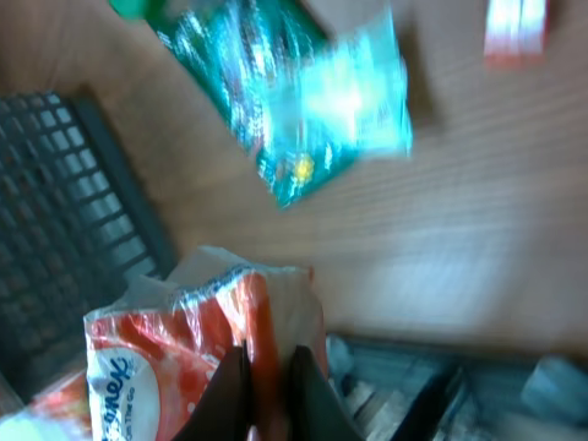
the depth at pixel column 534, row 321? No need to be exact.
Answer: Approx. 29 cm
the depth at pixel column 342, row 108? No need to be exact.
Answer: Approx. 27 cm
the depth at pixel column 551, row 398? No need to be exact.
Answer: Approx. 28 cm
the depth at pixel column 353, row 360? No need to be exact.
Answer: Approx. 42 cm
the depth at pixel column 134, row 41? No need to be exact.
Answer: Approx. 45 cm
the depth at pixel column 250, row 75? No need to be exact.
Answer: Approx. 34 cm
